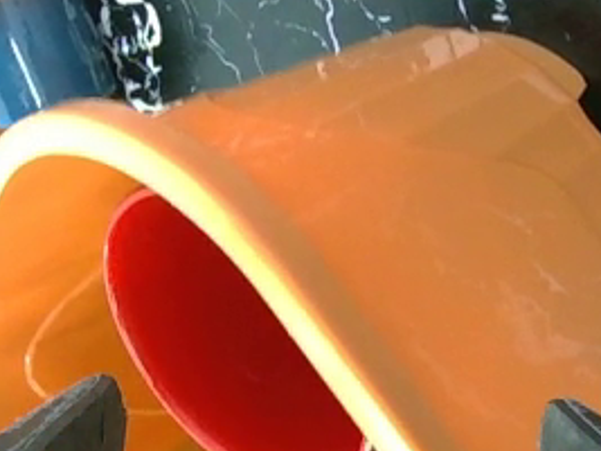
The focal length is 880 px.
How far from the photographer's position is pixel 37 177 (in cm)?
23.6

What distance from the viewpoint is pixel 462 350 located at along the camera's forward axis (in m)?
0.187

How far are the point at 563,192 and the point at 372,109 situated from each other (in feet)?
0.195

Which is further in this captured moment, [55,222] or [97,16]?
[97,16]

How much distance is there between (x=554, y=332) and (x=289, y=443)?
0.105m

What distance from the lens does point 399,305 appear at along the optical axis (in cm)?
18.3

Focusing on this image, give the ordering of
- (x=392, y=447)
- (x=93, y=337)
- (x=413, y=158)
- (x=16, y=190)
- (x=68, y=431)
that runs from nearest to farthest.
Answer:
1. (x=68, y=431)
2. (x=392, y=447)
3. (x=413, y=158)
4. (x=16, y=190)
5. (x=93, y=337)

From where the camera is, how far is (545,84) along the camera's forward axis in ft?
0.888

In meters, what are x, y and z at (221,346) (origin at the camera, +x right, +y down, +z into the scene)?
(-0.027, 0.041, 0.301)

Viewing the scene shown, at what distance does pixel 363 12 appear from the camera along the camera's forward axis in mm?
349

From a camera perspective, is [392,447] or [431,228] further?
[431,228]

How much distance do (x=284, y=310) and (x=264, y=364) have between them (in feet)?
0.447

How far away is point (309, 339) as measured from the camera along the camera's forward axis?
6.63 inches

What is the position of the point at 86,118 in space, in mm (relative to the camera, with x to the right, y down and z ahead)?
(-46, -23, 195)

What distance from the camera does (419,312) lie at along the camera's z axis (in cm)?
18.5

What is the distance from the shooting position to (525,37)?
304 millimetres

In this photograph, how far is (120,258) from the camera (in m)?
0.275

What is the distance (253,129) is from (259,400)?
0.390 feet

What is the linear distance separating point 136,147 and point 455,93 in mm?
102

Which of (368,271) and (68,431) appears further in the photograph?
(368,271)

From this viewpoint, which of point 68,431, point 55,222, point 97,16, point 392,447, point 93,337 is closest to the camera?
point 68,431

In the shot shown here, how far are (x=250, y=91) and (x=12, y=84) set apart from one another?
0.243 m

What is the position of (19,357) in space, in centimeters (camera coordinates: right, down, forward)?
(-12.1, 5.7, 38.1)
